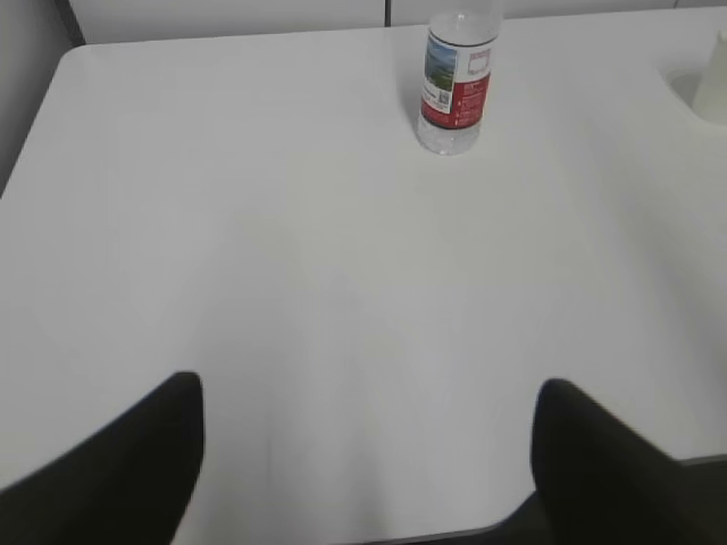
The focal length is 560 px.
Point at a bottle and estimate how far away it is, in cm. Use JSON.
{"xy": [462, 34], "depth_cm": 47.2}
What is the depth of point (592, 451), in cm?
9.4
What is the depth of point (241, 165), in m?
0.552
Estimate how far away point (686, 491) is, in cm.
7.9
